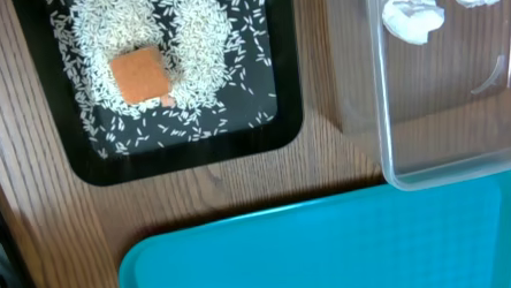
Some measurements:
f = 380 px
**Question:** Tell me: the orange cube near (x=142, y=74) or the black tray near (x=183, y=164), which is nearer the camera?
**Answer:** the orange cube

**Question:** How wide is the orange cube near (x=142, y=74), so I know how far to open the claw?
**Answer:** 4 centimeters

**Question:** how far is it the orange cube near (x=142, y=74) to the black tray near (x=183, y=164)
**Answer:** 8 centimeters

